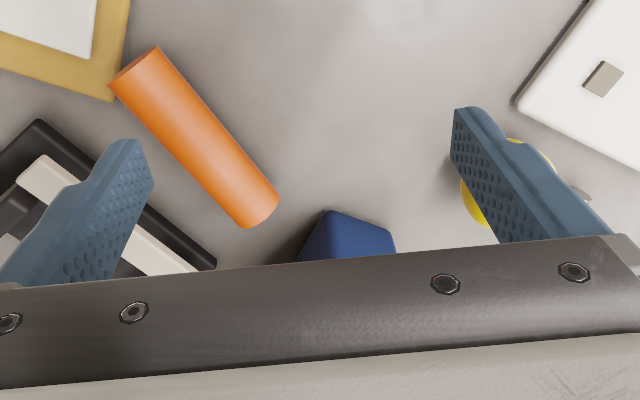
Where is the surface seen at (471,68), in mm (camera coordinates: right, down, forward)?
(95, -82, 279)

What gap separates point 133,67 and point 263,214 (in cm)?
11.6

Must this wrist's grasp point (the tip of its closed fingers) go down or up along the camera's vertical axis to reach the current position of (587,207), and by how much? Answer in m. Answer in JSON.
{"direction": "down", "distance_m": 0.021}

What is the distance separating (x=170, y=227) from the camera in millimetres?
329

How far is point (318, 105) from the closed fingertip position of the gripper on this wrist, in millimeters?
133

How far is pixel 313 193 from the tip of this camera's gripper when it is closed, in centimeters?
16.5

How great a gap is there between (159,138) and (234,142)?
4.5cm

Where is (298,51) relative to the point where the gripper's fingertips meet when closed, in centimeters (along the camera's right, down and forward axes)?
(-0.5, -7.0, 10.5)

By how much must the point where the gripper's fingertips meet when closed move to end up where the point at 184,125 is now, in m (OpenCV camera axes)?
(-0.070, -0.023, 0.092)

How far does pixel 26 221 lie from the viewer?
0.314 m

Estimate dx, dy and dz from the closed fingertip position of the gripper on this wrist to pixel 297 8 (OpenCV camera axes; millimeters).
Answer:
(-5, -90, 91)

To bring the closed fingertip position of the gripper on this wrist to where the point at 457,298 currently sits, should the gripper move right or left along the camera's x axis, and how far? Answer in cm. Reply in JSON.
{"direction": "right", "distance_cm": 2.9}

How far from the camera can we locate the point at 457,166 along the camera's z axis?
0.156 m

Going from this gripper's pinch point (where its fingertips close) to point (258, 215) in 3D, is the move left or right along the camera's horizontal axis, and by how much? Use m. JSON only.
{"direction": "left", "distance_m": 0.033}

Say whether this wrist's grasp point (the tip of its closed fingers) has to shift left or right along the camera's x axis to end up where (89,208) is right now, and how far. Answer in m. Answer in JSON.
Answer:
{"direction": "left", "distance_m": 0.056}

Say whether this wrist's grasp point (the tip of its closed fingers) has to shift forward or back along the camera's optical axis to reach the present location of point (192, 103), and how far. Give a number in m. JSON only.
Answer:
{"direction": "forward", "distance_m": 0.095}

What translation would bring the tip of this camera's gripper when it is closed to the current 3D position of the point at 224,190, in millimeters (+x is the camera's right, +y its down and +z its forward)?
(-52, 13, 117)

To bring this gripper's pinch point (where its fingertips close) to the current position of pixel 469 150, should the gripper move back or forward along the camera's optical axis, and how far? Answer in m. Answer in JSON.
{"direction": "back", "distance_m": 0.020}

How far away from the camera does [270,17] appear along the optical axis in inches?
10.08

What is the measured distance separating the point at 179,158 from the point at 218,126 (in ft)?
0.099
